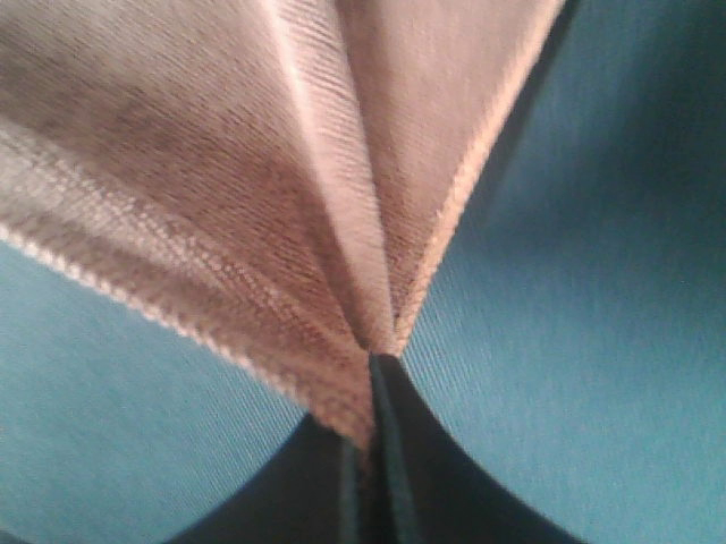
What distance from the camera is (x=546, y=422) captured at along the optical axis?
186 millimetres

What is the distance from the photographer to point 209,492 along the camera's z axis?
227mm

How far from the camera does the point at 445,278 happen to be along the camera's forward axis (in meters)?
0.169

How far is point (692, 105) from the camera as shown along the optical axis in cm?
13.8

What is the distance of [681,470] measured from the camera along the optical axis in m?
0.185

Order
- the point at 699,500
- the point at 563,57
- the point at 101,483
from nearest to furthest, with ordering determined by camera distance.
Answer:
the point at 563,57
the point at 699,500
the point at 101,483

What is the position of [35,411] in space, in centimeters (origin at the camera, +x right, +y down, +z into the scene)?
(-12.7, 6.2, 22.3)

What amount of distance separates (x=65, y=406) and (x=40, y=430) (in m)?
0.020

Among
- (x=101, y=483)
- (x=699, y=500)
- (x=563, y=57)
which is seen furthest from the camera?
(x=101, y=483)

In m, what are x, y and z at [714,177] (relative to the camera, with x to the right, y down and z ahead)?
(0.088, -0.019, 0.144)

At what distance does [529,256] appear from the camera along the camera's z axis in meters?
0.162

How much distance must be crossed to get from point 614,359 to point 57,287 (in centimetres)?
18.2

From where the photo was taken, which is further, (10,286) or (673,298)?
(10,286)

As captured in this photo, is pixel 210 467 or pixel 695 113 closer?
pixel 695 113

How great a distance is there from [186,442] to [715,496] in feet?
0.604

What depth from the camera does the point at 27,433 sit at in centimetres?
22.9

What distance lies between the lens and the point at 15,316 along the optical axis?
20.2 cm

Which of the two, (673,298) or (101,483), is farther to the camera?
(101,483)

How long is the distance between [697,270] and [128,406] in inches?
7.65

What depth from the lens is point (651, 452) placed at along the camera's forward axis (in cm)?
18.4

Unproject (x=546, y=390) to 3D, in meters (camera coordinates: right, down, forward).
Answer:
(0.058, 0.044, 0.181)
